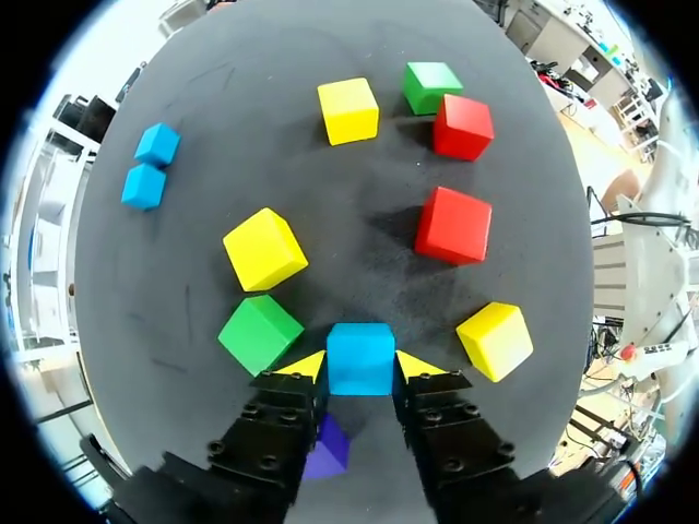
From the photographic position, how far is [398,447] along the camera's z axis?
119 millimetres

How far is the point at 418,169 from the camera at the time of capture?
0.428ft

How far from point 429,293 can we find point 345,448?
11.0 centimetres

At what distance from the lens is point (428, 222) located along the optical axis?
10.2cm

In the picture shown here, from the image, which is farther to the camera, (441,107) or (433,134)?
(433,134)

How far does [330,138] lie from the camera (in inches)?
4.90

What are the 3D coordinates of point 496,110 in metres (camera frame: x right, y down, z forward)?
(0.113, -0.130, 0.133)

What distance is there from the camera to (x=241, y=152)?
135 mm

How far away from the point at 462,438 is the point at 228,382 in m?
0.146

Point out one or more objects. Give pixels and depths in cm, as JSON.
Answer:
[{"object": "yellow cube", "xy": [264, 248], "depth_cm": 9.9}, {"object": "purple cube", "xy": [323, 448], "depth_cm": 9.3}, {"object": "green cube", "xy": [259, 334], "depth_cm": 9.8}, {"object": "blue cube", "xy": [360, 358], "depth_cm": 9.5}]

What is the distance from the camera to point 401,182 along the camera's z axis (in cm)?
13.0

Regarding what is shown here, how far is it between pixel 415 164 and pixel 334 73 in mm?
109

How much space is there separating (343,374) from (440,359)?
0.062 metres

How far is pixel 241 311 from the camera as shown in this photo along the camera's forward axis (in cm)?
9.9

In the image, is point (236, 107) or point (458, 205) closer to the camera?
point (458, 205)

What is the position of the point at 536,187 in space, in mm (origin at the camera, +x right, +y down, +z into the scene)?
(133, -60, 128)

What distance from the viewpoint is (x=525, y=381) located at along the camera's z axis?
0.389ft
